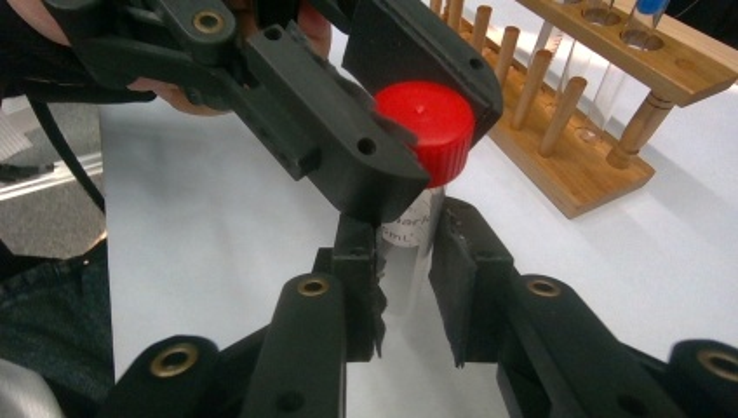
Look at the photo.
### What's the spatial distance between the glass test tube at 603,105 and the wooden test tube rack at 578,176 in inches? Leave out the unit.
1.9

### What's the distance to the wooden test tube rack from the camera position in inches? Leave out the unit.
9.6

